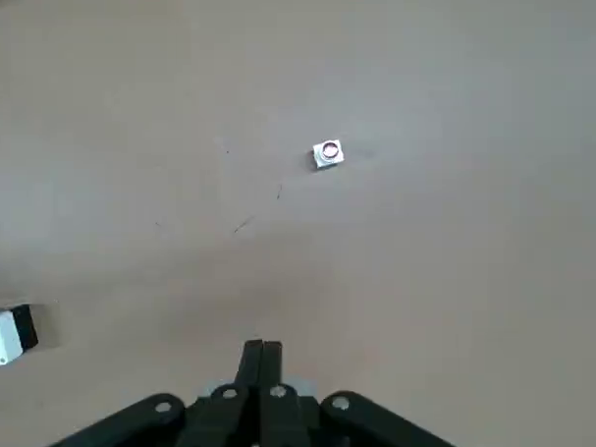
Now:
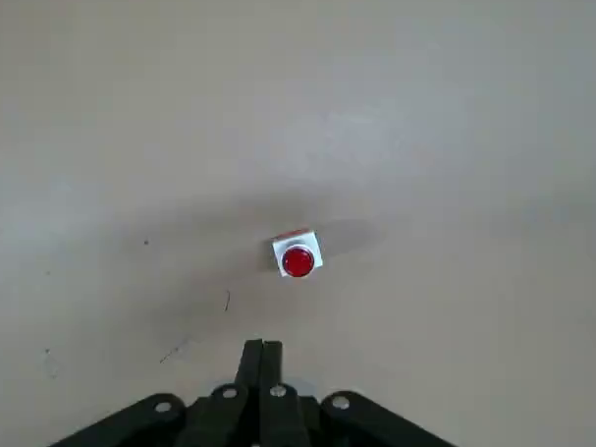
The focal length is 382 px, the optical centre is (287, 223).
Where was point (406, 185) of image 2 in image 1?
[398, 116]
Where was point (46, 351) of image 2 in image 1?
[156, 224]
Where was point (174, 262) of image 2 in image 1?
[245, 164]
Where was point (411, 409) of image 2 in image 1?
[399, 269]
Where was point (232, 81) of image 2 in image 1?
[288, 46]
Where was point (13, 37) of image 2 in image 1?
[150, 16]
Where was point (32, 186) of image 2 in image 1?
[155, 112]
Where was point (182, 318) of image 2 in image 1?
[248, 202]
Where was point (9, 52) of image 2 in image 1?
[147, 25]
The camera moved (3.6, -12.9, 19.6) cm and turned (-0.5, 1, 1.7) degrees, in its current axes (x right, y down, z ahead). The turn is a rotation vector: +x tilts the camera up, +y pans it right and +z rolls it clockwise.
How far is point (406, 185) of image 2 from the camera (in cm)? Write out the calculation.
Same point in image 1: (398, 116)
Lens distortion: small
Without the rotation = (398, 116) rotated by (0.5, -1, -1.7) degrees = (388, 110)
Disparity in y = 110 − 185 = -75 px
Pixels from centre = 110 − 223 = -113 px
Depth = (focal length × move down − pixels from centre × move ahead) ÷ disparity = (382 × (-12.9) − (-113) × 19.6) ÷ (-75) = (-4927.8 − (-2214.8)) ÷ (-75) = -2713 ÷ (-75) = 36.2 cm
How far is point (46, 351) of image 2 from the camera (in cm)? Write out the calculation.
Same point in image 1: (156, 224)
Lens distortion: small
Without the rotation = (156, 224) rotated by (0.5, -1, -1.7) degrees = (149, 225)
Disparity in y = 225 − 351 = -126 px
Pixels from centre = 225 − 223 = 2 px
Depth = (focal length × move down − pixels from centre × move ahead) ÷ disparity = (382 × (-12.9) − 2 × 19.6) ÷ (-126) = (-4927.8 − 39.2) ÷ (-126) = -4967 ÷ (-126) = 39.4 cm
